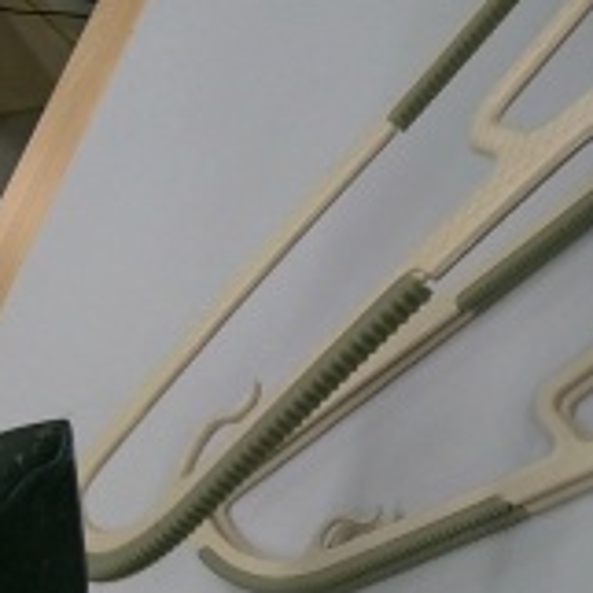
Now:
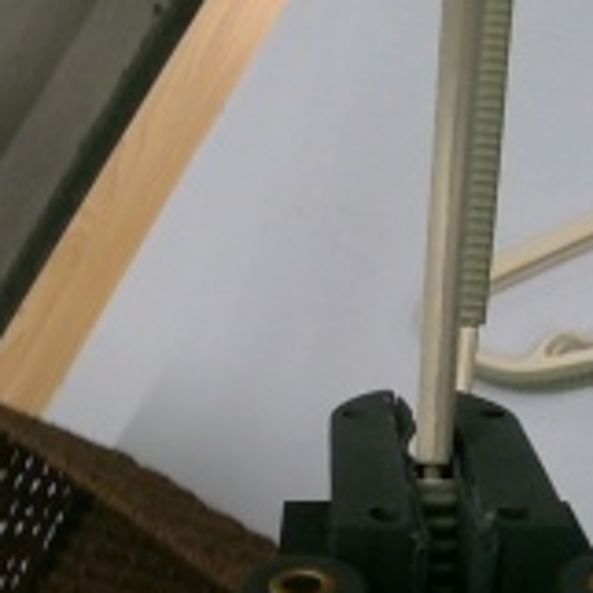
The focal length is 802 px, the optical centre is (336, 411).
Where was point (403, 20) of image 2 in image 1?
[162, 184]
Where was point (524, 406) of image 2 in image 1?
out of view
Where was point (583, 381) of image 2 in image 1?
[370, 575]
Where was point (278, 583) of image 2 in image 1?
on the gripper
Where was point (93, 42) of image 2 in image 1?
hidden
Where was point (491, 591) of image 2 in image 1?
on the gripper
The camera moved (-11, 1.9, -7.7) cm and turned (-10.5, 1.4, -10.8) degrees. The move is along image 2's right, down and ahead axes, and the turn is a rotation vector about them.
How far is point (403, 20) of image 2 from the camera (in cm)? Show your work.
Same point in image 1: (162, 184)
Lens distortion: small
Corrected for the turn = (162, 184) rotated by (10.5, -1.4, 10.8) degrees = (191, -20)
Disparity in x = 191 − 403 = -212 px
Pixels from centre = 191 − 336 = -145 px
Depth = (focal length × move right − pixels from centre × move ahead) / disparity = (802 × (-11) − (-145) × (-7.7)) / (-212) = (-8822 − 1116.5) / (-212) = -9938.5 / (-212) = 46.9 cm
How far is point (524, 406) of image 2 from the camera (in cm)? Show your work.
Same point in image 1: out of view, so can't triangulate
Estimated depth ≈ 36.1 cm
